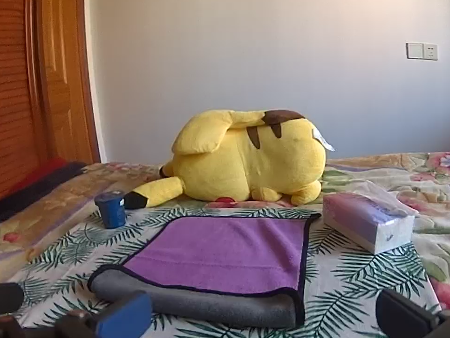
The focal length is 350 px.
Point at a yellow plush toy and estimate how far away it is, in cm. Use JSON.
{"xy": [269, 154], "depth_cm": 81.1}
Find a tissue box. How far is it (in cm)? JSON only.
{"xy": [380, 226], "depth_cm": 51.3}
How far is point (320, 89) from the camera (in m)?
1.710
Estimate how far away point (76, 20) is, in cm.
164.4
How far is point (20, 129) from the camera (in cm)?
88.0
